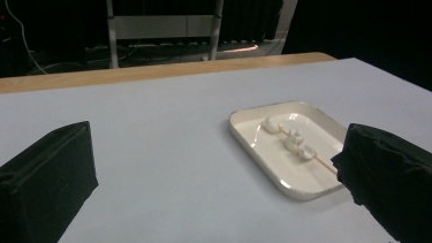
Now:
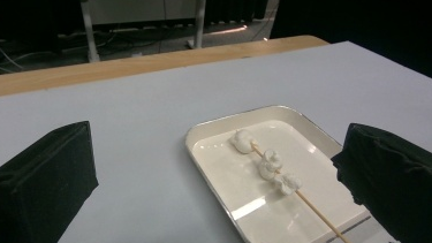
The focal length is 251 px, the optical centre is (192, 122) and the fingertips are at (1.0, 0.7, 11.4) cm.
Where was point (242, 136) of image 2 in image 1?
[271, 120]
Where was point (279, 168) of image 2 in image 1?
[301, 141]
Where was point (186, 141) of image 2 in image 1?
[230, 122]
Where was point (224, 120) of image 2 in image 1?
[256, 109]
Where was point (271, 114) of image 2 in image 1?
[293, 108]
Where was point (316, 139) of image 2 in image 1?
[331, 129]
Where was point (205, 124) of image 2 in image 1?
[243, 111]
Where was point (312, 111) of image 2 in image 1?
[325, 108]
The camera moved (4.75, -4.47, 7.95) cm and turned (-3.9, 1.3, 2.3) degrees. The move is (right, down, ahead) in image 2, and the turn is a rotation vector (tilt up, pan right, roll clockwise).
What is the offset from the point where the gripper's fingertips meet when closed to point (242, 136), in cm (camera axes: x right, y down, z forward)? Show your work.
Match in image 1: (271, 120)
Lens distortion: small
Corrected for the turn = (271, 120) rotated by (3.9, -1.3, -2.3) degrees = (265, 100)
Parallax in y = 100 - 136 = -36 px
Pixels from centre = 100 - 122 = -22 px
Depth = (focal length * move down - pixels from centre * move ahead) / parallax = (251 * (-4.47) - (-22) * 7.95) / (-36) = (-1121.97 - (-174.9)) / (-36) = -947.07 / (-36) = 26.3 cm
Right of the camera = (x - centre x) * depth / focal length = (242 - 192) * 26.3 / 251 = 5.2 cm
Down from the camera = (y - centre y) * depth / focal length = (136 - 122) * 26.3 / 251 = 1.5 cm
Offset = (right, down, depth) - fingertips = (5.2, 1.5, 26.3) - (1.0, 0.7, 11.4) = (4.2, 0.8, 14.9) cm
Between the fingers? no
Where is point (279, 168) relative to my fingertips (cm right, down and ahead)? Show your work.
Match in image 1: (301, 141)
Lens distortion: small
Corrected for the turn = (301, 141) rotated by (3.9, -1.3, -2.3) degrees = (294, 120)
Parallax in y = 120 - 168 = -48 px
Pixels from centre = 120 - 122 = -2 px
Depth = (focal length * move down - pixels from centre * move ahead) / parallax = (251 * (-4.47) - (-2) * 7.95) / (-48) = (-1121.97 - (-15.9)) / (-48) = -1106.07 / (-48) = 23.0 cm
Right of the camera = (x - centre x) * depth / focal length = (279 - 192) * 23.0 / 251 = 8.0 cm
Down from the camera = (y - centre y) * depth / focal length = (168 - 122) * 23.0 / 251 = 4.2 cm
Offset = (right, down, depth) - fingertips = (8.0, 4.2, 23.0) - (1.0, 0.7, 11.4) = (7.0, 3.5, 11.6) cm
Between the fingers? no
